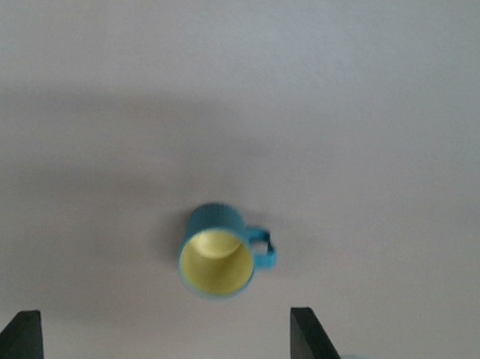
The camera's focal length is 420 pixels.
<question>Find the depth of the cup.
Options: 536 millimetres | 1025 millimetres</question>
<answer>536 millimetres</answer>
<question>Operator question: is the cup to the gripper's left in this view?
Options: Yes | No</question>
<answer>No</answer>
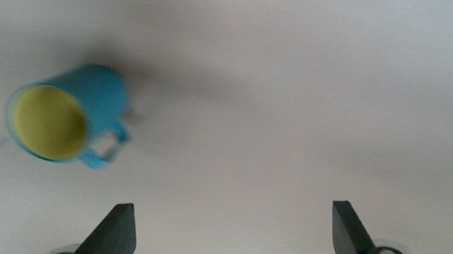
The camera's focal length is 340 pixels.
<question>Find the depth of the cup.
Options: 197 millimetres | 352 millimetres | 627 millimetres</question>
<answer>352 millimetres</answer>
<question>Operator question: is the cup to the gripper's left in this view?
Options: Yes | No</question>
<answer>Yes</answer>
